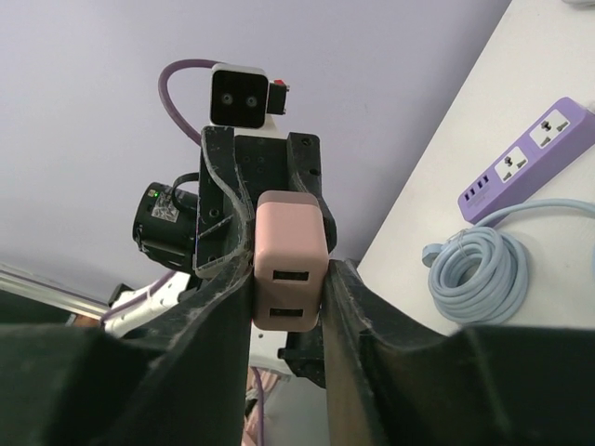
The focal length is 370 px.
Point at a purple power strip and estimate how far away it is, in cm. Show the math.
Position in the image: (530, 153)
Edge pixels: (511, 145), (544, 184)
Apparent size = √((544 - 511)² + (184 - 145)²) = 51 px
Actual size ≈ 5.6 cm
Depth = focal length × actual size / apparent size = 370 × 5.6 / 51 = 40.6 cm
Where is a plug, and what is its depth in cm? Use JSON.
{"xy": [290, 237], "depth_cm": 12.0}
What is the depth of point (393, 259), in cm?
61.1
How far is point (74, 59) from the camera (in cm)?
59.6
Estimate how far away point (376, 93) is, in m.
0.669
